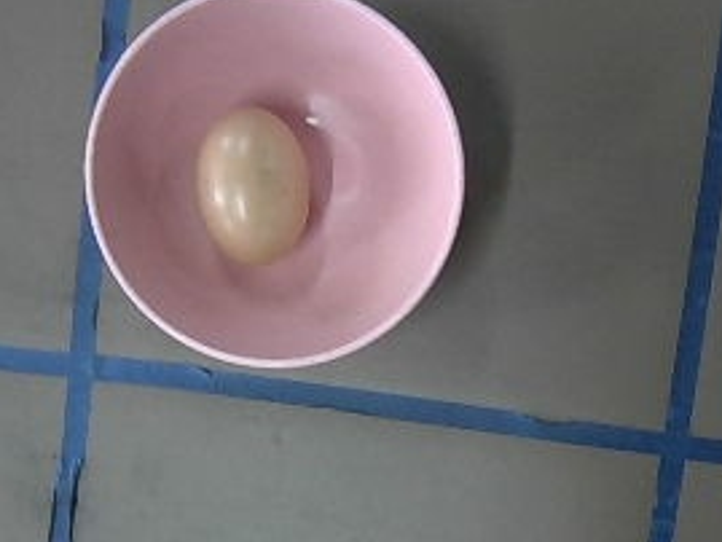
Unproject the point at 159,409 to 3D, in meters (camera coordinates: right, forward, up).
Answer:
(-0.081, 0.511, -0.056)

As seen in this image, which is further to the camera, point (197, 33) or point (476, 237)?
point (476, 237)

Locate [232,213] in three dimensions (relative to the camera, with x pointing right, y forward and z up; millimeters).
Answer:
(-47, 467, 21)

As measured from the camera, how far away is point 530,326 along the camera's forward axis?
1.605ft

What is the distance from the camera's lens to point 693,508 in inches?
18.86

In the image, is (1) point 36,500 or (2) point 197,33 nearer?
(2) point 197,33

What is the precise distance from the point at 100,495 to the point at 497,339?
17.4cm

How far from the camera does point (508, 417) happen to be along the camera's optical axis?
49.0 centimetres

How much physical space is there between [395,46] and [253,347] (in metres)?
0.12

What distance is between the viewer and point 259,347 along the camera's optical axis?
458mm

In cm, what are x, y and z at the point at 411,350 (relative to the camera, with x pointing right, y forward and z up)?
(2.0, 49.6, -3.2)

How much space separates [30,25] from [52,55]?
0.01 m

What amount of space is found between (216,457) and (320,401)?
0.05m

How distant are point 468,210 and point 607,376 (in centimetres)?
8.6

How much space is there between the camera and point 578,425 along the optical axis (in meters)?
0.49

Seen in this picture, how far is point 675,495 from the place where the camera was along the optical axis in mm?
480

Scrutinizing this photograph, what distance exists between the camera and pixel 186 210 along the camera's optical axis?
49.7cm

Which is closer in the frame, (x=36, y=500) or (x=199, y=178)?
(x=199, y=178)

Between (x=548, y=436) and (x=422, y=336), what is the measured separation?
0.211ft

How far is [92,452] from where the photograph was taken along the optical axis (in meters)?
0.51

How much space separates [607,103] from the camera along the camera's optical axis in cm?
48.6
